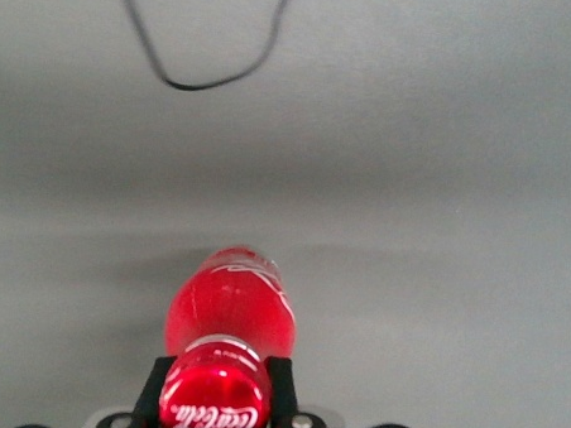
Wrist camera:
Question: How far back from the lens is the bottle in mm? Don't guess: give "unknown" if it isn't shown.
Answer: 171 mm.

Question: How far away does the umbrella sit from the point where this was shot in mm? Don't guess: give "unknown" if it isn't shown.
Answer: unknown

